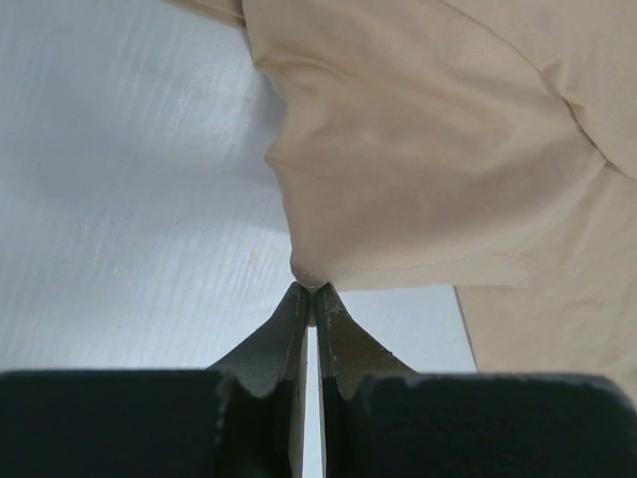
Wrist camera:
Prompt: Which sits in front relative to the camera, point 243,180 or point 341,331?
Response: point 341,331

Prompt: Which of point 160,170 and point 302,299 is the camera farther from?
Response: point 160,170

Prompt: camera to point 513,38 distance pls
(Unit: cm) No need to be exact.
Response: 20 centimeters

Prompt: What distance separates point 417,261 from the camera? (Unit: cm) No need to be exact.
Response: 21 centimeters

Prompt: Camera distance of point 65,237? (Unit: cm) No need to be exact.
Response: 18 centimeters

Prompt: How far is point 302,299 to point 243,180? (Unit: cm) No need to be exact.
Response: 8 centimeters

Prompt: Work out how far point 513,38 is from point 65,237. (Unit: cm) No need to be exact.
Response: 21 centimeters

